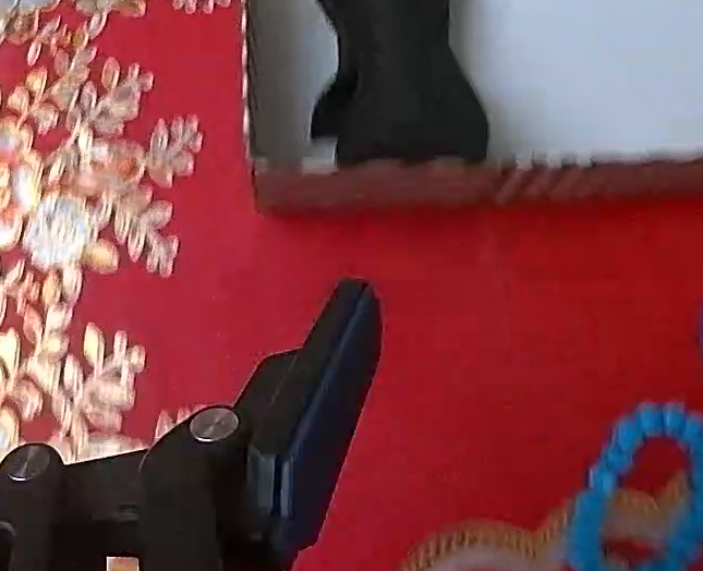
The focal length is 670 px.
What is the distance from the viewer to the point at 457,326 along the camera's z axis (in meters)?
0.225

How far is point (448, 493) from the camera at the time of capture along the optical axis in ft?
0.685

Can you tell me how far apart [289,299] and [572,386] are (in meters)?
0.099

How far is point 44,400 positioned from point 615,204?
219 mm

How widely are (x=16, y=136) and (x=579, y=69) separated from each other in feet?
0.758

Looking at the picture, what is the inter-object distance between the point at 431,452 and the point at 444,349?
0.035 meters

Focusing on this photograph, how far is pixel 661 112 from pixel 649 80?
0.054ft

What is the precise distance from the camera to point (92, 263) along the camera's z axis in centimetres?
22.3

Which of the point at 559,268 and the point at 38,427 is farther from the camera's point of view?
the point at 559,268

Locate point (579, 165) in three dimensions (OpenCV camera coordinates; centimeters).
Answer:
(7.3, -3.8, 20.5)

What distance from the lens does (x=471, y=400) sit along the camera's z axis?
0.218 meters

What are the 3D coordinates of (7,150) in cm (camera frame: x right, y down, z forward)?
(-13.6, -4.2, 23.3)

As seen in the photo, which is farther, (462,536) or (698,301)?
(698,301)

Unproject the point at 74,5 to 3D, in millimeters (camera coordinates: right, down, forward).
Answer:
(-124, -108, 253)

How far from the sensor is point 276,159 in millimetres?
233

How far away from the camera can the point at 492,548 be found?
8.04 inches

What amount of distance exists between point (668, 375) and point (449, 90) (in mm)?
128

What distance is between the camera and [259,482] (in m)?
0.082

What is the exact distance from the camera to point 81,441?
20.7cm

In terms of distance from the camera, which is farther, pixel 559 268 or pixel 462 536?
pixel 559 268

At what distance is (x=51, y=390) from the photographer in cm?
21.0
